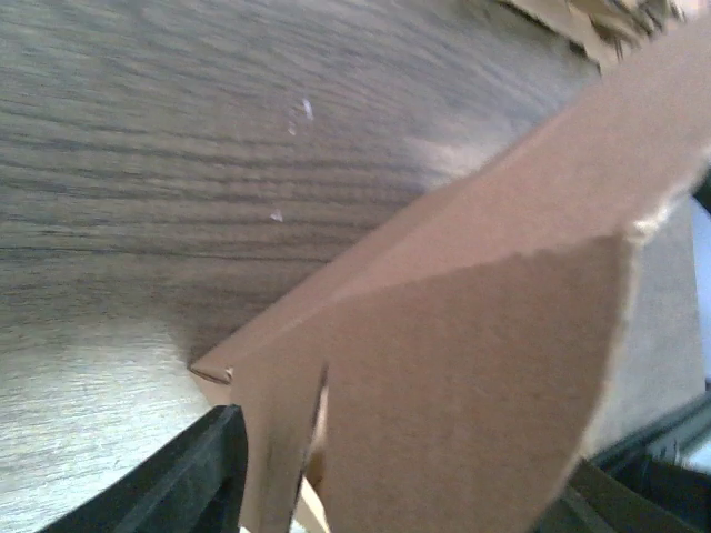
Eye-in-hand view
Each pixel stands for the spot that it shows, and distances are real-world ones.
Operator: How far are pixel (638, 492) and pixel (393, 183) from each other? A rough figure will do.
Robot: Approx. 38 centimetres.
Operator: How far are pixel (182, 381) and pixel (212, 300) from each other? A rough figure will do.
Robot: Approx. 4 centimetres.
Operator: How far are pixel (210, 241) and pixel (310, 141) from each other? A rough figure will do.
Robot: Approx. 8 centimetres.
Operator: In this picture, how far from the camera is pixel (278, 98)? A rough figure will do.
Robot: Approx. 23 centimetres.
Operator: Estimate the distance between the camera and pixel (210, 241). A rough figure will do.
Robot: Approx. 20 centimetres.
